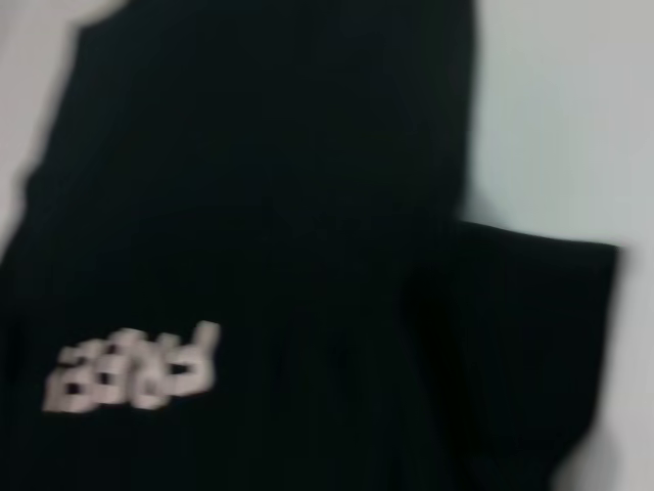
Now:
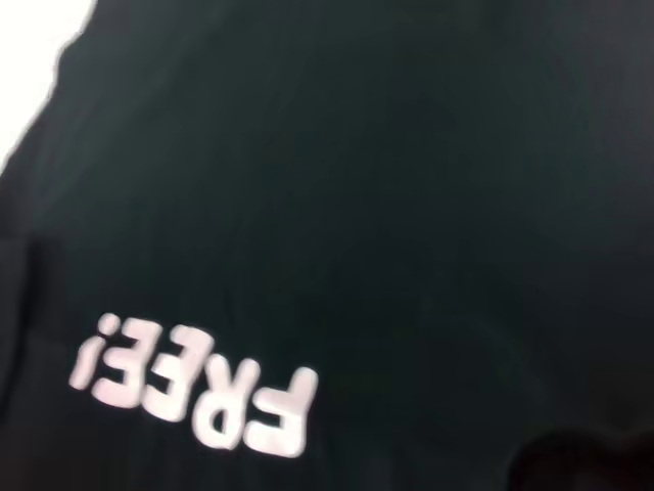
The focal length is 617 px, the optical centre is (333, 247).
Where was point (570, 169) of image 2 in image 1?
[357, 99]
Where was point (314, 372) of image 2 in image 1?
[215, 323]
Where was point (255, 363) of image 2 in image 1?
[169, 334]
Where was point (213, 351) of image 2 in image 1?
[138, 339]
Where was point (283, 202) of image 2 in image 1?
[172, 208]
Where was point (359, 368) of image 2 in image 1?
[241, 303]
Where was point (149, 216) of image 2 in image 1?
[81, 261]
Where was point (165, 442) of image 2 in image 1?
[115, 421]
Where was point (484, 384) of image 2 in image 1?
[324, 274]
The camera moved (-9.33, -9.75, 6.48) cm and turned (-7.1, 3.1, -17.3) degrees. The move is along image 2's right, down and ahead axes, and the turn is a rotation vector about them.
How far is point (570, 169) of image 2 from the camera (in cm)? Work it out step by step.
Same point in image 1: (357, 99)
Lens distortion: small
With the camera's turn undone = (357, 99) rotated by (7.1, -3.1, 17.3) degrees = (381, 26)
Shift in x = 381 - 570 = -189 px
Pixels from centre = 381 - 333 = 48 px
Depth = (focal length · move right - pixels from centre · move ahead) / shift = (617 · (-9.33) - 48 · 6.48) / (-189) = (-5756.61 - 311.04) / (-189) = -6067.65 / (-189) = 32.1 cm
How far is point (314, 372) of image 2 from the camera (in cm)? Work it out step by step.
Same point in image 1: (215, 323)
Lens distortion: small
With the camera's turn undone = (215, 323) rotated by (7.1, -3.1, 17.3) degrees = (175, 204)
Shift in y = 204 - 372 = -168 px
Pixels from centre = 204 - 247 = -43 px
Depth = (focal length · move down - pixels from centre · move ahead) / shift = (617 · (-9.75) - (-43) · 6.48) / (-168) = (-6015.75 - (-278.64)) / (-168) = -5737.11 / (-168) = 34.1 cm
